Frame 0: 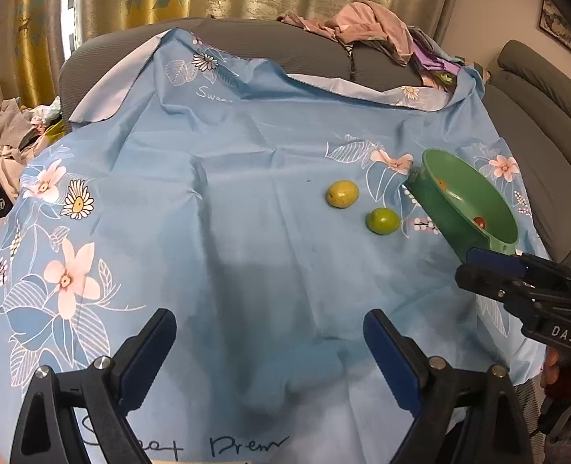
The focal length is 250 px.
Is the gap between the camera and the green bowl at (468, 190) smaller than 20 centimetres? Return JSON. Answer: {"value": false}
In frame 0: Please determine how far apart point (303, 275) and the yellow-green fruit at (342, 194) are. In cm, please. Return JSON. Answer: {"value_cm": 11.7}
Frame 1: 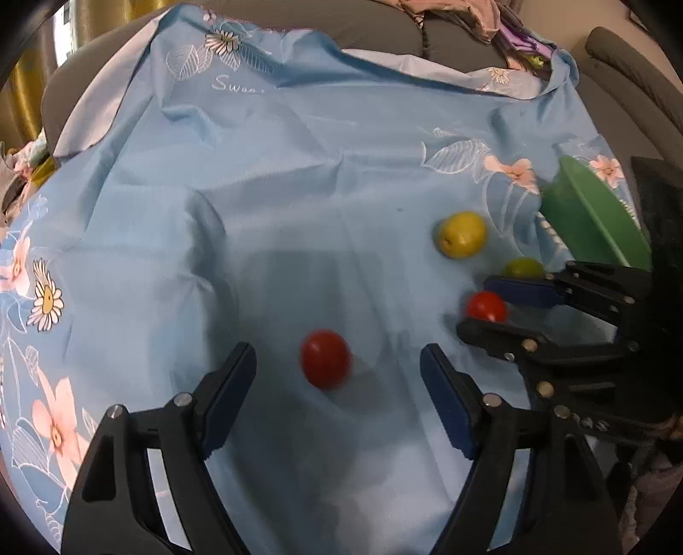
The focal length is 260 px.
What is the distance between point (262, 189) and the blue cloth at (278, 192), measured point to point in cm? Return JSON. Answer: {"value_cm": 1.1}
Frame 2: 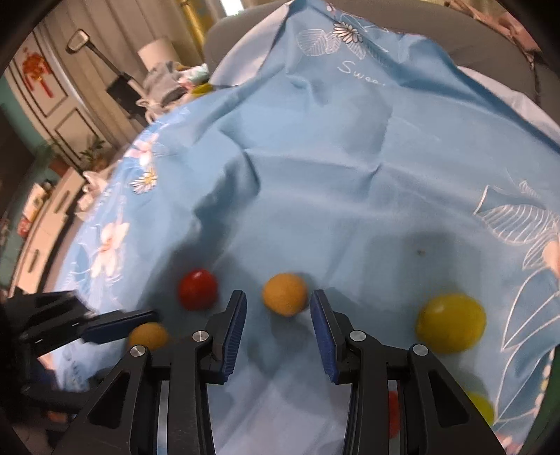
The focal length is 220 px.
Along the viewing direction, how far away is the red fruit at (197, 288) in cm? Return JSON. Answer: {"value_cm": 13.3}
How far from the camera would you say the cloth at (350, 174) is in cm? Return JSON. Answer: {"value_cm": 14.0}
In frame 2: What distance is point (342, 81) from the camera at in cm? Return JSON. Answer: {"value_cm": 26.5}
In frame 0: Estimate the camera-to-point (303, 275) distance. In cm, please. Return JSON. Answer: {"value_cm": 24.0}
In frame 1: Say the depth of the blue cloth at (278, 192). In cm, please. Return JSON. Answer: {"value_cm": 17.5}
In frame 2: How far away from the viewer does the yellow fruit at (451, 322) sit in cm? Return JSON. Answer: {"value_cm": 7.5}
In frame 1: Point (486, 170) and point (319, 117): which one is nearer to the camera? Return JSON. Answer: {"value": "point (486, 170)"}
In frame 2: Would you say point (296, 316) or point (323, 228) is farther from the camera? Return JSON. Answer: {"value": "point (323, 228)"}
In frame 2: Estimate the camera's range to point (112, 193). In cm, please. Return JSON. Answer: {"value_cm": 26.4}
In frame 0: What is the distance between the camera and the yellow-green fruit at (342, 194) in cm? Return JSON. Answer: {"value_cm": 29.3}
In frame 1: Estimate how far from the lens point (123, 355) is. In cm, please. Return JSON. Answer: {"value_cm": 11.1}
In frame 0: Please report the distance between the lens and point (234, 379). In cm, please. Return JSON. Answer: {"value_cm": 14.9}
